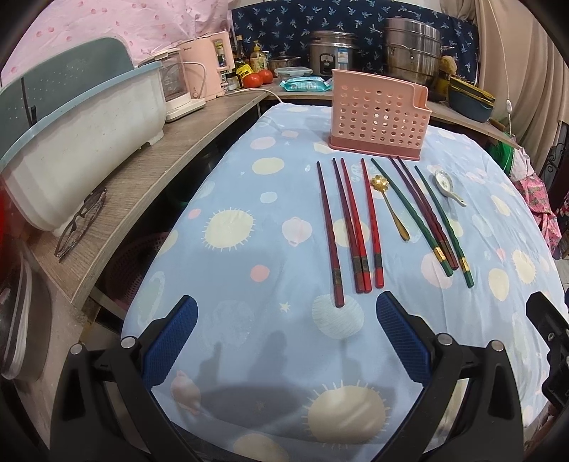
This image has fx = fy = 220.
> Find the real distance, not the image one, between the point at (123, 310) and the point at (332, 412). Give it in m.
Around 0.340 m.
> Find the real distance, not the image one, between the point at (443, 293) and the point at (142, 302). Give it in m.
Around 0.336 m.
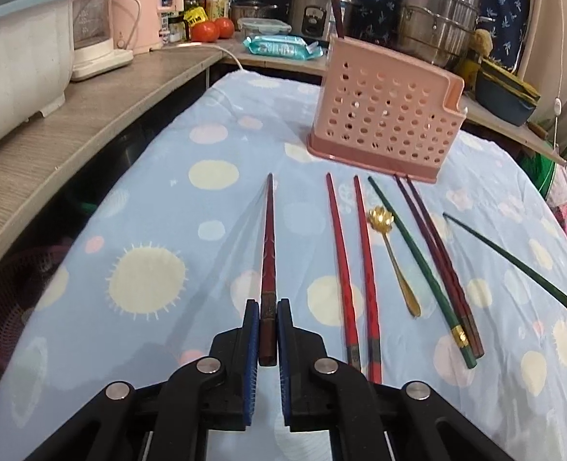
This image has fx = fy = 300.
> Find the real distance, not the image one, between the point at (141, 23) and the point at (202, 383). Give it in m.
Around 0.722 m.
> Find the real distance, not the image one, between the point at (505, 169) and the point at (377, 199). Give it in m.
Around 0.402 m.
